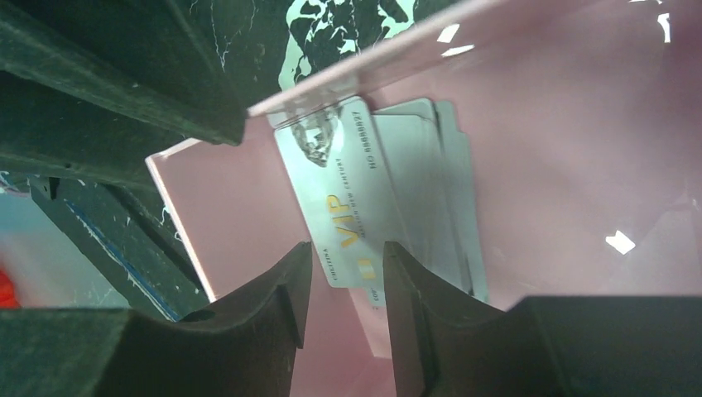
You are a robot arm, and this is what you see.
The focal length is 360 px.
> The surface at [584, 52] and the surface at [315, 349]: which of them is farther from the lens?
Farther: the surface at [315, 349]
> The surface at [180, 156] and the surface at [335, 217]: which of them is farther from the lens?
Farther: the surface at [335, 217]
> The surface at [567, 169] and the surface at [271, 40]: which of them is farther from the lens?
Farther: the surface at [271, 40]
